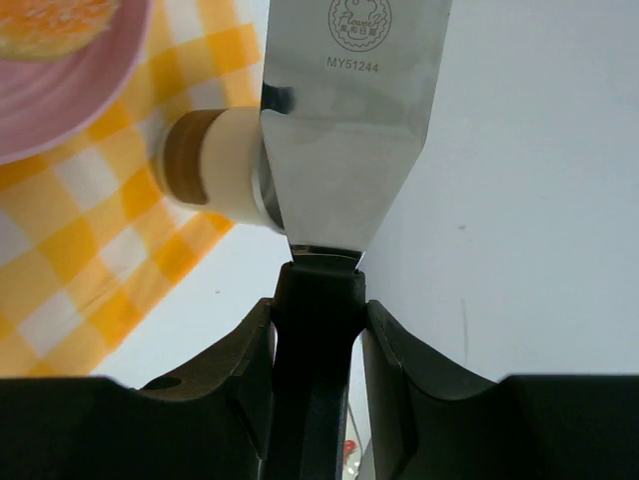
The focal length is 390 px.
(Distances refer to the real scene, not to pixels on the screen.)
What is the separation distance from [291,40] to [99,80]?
11.9 centimetres

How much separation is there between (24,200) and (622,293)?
0.559 meters

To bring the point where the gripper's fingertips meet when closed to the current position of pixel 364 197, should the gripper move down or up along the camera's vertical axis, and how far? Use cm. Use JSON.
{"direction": "up", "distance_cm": 3.8}

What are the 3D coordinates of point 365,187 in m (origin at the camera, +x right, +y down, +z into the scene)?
(0.013, -0.019, 0.132)

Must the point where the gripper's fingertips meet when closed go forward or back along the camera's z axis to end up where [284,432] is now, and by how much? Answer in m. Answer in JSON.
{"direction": "back", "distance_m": 0.025}

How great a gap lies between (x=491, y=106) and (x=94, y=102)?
342 millimetres

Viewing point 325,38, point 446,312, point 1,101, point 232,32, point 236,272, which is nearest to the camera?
point 325,38

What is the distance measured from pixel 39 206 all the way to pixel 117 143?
0.171 ft

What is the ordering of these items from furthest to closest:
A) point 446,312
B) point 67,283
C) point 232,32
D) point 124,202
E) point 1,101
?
point 446,312, point 232,32, point 124,202, point 67,283, point 1,101

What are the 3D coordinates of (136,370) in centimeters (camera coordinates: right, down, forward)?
(-12.3, 8.1, 25.1)

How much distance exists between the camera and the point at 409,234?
53.0cm

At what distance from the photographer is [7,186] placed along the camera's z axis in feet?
0.550

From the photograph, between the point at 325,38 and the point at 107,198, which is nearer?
the point at 325,38

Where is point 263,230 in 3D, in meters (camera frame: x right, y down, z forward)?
(-0.057, -0.013, 0.352)

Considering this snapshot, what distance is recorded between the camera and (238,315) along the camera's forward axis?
33.6 cm

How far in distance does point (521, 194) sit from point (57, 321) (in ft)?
1.400

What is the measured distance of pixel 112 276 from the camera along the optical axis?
0.219m

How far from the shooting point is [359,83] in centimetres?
12.1

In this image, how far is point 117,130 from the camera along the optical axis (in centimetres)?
20.9

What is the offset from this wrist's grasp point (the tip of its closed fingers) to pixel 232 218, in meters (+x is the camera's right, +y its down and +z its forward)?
(-0.054, -0.037, 0.086)

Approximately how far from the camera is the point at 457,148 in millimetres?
423

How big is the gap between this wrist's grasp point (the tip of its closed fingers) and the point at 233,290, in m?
0.193

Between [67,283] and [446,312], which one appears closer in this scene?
[67,283]

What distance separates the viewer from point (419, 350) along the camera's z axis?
0.301 feet

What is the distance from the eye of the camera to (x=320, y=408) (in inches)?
4.98

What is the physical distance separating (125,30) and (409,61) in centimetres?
15.4

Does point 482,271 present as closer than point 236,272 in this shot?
No
